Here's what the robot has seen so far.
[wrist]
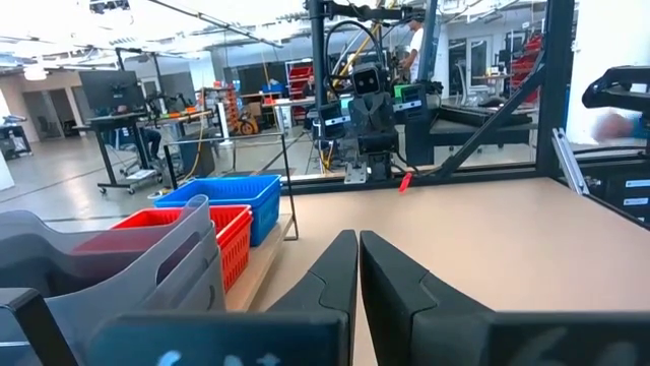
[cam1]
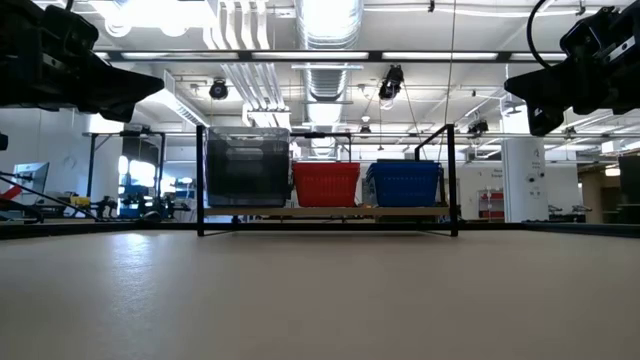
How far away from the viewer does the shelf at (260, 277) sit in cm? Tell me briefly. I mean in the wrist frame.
I'd estimate 39.1 centimeters.

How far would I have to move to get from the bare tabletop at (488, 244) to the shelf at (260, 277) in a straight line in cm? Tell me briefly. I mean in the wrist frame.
It comes to 31.2 centimeters.

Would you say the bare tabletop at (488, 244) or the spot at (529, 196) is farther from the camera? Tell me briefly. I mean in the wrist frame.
It's the spot at (529, 196).

